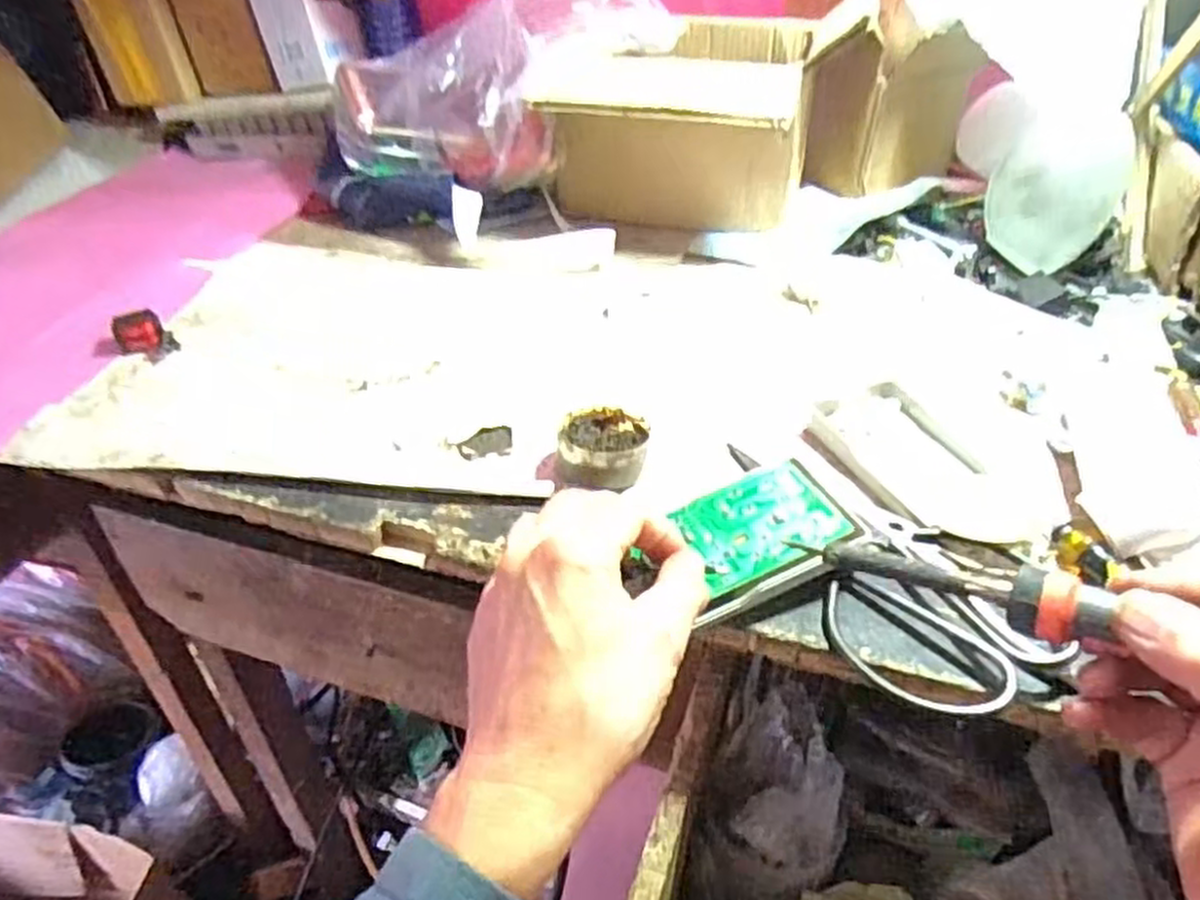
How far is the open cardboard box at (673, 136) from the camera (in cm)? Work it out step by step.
Opposite edges: (528, 100), (804, 100)
Physical size ≈ 23.8 cm
Size in pixels = 804 − 528 = 276 px
Focal length ≈ 790 px
Distance = focal length × physical size / size in pixels = 790 × 23.8 / 276 = 68.1 cm
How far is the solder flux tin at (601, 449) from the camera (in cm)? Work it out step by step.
Opposite edges: (555, 451), (647, 451)
Physical size ≈ 5.3 cm
Size in pixels = 647 − 555 = 92 px
Distance = focal length × physical size / size in pixels = 790 × 5.3 / 92 = 45.5 cm
